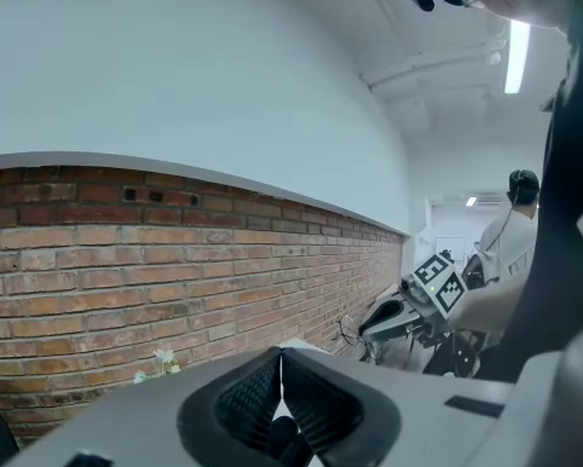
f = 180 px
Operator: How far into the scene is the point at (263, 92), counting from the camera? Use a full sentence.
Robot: The point at (263, 92) has a depth from the camera of 59.5 cm.
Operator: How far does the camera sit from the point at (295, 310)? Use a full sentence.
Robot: Seen from the camera, the point at (295, 310) lies at a depth of 87.6 cm.
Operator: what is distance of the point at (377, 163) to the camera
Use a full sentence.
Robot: The z-distance from the camera to the point at (377, 163) is 149.2 cm.
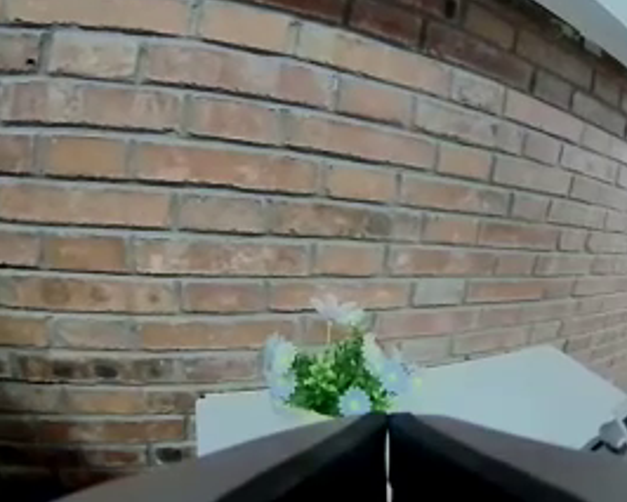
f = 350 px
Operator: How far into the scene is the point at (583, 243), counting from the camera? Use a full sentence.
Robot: The point at (583, 243) has a depth from the camera of 69.8 cm.
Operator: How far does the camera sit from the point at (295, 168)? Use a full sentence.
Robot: Seen from the camera, the point at (295, 168) lies at a depth of 47.4 cm.
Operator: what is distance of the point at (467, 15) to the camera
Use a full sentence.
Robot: The z-distance from the camera to the point at (467, 15) is 45.9 cm.
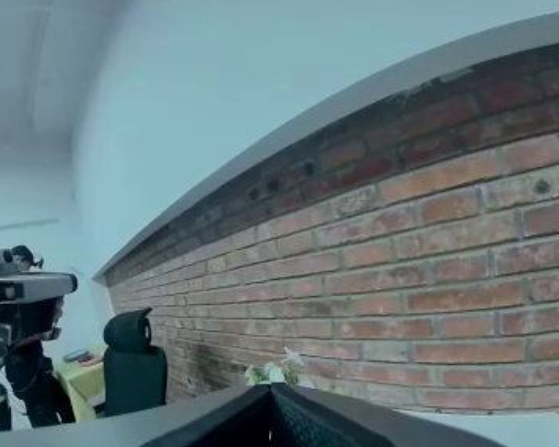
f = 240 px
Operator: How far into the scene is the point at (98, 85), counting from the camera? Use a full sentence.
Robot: The point at (98, 85) has a depth from the camera of 136.9 cm.
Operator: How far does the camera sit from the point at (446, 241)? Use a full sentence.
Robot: Seen from the camera, the point at (446, 241) lies at a depth of 41.0 cm.
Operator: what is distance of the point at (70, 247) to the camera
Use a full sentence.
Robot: The z-distance from the camera to the point at (70, 247) is 199.2 cm.
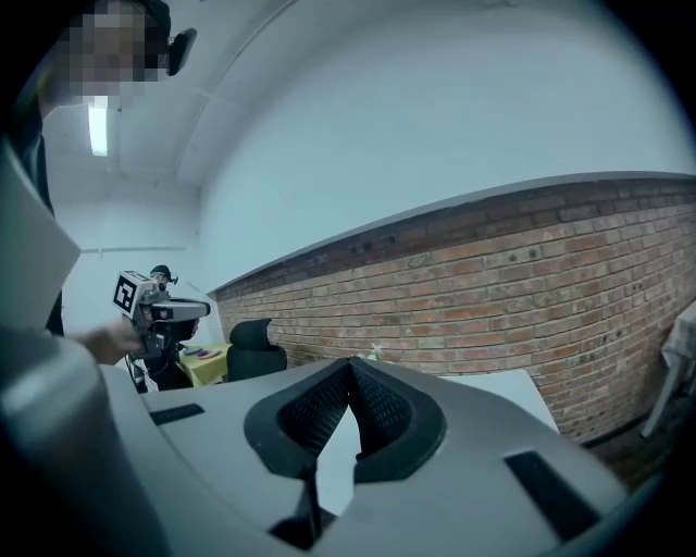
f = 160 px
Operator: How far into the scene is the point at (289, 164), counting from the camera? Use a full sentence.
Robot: The point at (289, 164) has a depth from the camera of 79.1 cm.
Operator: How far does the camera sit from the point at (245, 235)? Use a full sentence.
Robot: Seen from the camera, the point at (245, 235) lies at a depth of 108.0 cm.
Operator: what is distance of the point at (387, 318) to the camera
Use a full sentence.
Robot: The z-distance from the camera to the point at (387, 318) is 72.9 cm.
